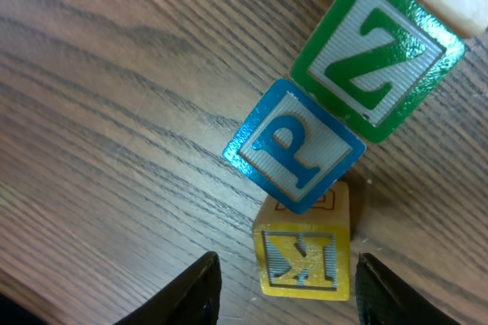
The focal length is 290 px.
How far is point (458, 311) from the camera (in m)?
0.124
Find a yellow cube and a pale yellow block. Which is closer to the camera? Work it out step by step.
Yellow cube: pixel (302, 240), depth ≈ 8.9 cm
Pale yellow block: pixel (468, 14), depth ≈ 6.1 cm
Depths: 6.1 < 8.9
Closer to the camera: pale yellow block
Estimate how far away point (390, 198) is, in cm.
11.1
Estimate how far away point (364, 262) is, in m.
0.086
